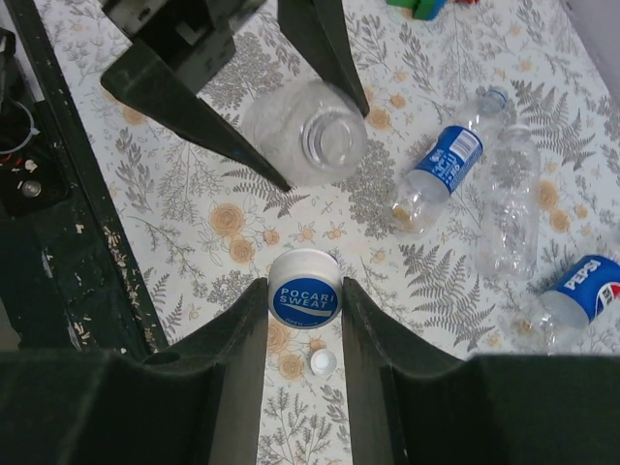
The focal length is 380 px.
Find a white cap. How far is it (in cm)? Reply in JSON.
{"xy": [324, 362], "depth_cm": 44.5}
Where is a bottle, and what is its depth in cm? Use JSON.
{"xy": [418, 201], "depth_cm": 44.1}
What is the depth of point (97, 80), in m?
0.465
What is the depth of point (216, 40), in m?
0.189
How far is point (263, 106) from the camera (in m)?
0.244
